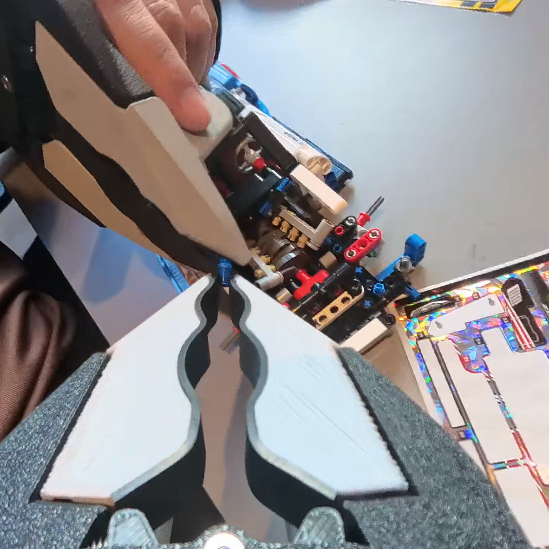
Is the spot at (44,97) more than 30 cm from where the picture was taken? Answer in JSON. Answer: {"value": false}
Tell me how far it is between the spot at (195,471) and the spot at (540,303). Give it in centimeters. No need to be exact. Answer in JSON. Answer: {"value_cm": 21}
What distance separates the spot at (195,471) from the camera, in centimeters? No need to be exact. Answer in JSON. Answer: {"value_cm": 7}
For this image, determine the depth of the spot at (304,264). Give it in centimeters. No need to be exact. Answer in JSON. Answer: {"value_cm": 22}
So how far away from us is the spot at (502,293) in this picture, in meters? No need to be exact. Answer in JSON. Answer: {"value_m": 0.22}
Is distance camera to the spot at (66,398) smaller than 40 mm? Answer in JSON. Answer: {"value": false}
